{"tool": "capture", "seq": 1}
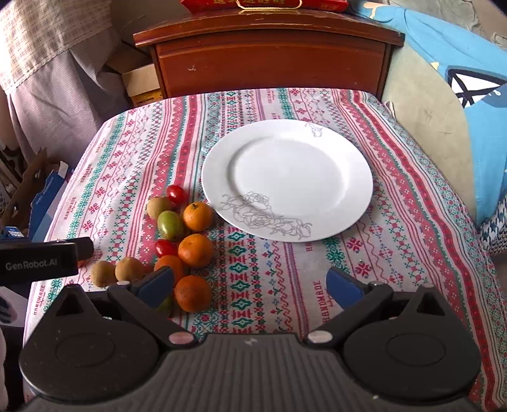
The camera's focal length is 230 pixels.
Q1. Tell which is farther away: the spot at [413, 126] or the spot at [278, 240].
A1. The spot at [413, 126].

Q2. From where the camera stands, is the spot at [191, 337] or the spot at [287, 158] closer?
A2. The spot at [191, 337].

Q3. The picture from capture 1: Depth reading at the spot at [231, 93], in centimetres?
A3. 38.6 cm.

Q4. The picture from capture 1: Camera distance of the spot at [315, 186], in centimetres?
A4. 26.4 cm.

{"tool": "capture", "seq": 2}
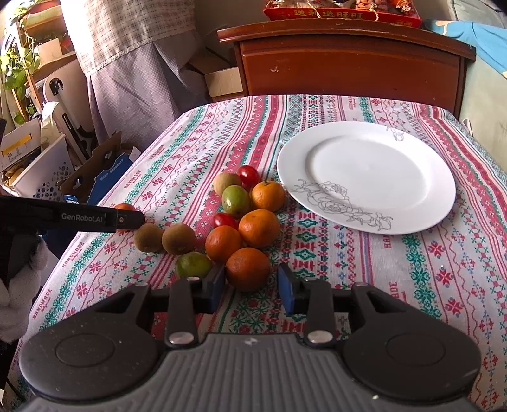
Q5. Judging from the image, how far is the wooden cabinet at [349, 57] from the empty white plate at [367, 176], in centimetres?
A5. 25.6 cm.

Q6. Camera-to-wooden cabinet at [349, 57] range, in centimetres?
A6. 32.0 cm.

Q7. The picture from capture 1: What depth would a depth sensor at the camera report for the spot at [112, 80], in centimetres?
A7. 45.1 cm.

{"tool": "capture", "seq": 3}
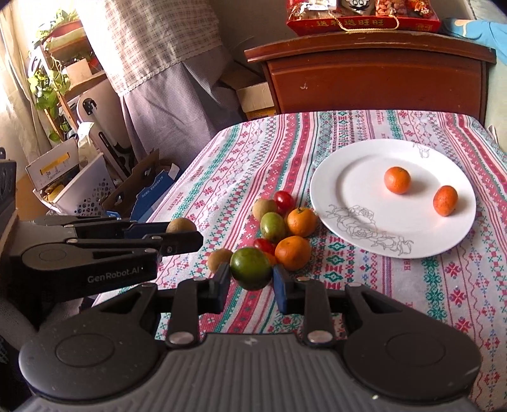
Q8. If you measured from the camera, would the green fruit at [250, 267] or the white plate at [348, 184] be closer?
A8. The green fruit.

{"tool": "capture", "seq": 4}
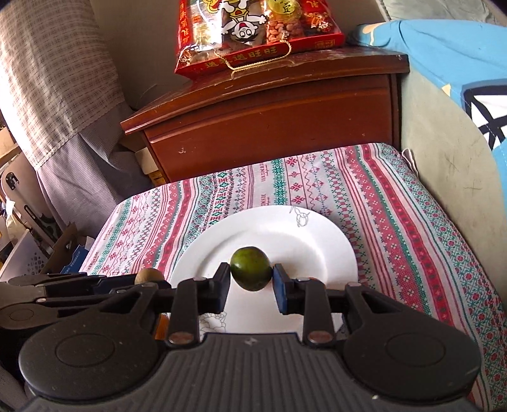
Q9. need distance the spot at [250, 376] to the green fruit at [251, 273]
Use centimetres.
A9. 9.6 cm.

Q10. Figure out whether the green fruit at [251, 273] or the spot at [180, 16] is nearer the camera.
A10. The green fruit at [251, 273].

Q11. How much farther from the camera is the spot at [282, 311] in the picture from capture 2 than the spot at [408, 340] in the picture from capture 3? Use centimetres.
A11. 9.9 cm.

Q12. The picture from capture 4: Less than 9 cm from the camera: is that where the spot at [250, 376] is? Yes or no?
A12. Yes.

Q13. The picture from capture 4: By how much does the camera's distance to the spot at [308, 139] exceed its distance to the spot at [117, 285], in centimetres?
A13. 17.5 cm.

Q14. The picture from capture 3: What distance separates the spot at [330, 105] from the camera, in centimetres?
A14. 40.2 cm.

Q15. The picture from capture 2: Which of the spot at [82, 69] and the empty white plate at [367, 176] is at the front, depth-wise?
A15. The empty white plate at [367, 176].

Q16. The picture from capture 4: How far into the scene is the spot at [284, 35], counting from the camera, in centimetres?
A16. 38.7 cm.

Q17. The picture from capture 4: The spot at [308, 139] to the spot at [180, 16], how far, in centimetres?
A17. 46.7 cm.

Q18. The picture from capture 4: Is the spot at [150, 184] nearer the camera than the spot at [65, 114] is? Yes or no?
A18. No.

